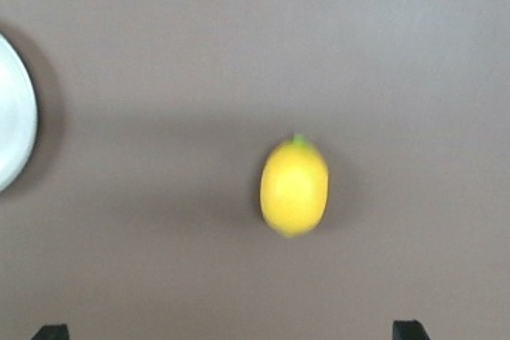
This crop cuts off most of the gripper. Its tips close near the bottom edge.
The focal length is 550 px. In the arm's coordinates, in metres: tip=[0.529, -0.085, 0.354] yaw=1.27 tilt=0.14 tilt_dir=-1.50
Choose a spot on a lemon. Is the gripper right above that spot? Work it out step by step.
Lemon: pixel (295, 171)
Going straight down, the gripper lands at: (304, 130)
Offset right in the picture ≈ -0.004 m
Offset up in the picture ≈ -0.025 m
Picture right, in the arm's axes = (cos(yaw), sin(yaw)) = (cos(1.27), sin(1.27)) = (0.296, 0.955)
Picture up, in the arm's axes = (-sin(yaw), cos(yaw)) = (-0.955, 0.296)
Move = offset right · picture right + offset up · picture up = -0.004 · (0.296, 0.955) + (-0.025) · (-0.955, 0.296) = (0.023, -0.011) m
New position = tip + move = (0.529, -0.085) + (0.023, -0.011) = (0.552, -0.096) m
Length of the move = √(0.023² + (-0.011)²) = 0.025 m
Lined up (within 0.02 m)? 0.025 ≥ 0.02, so no
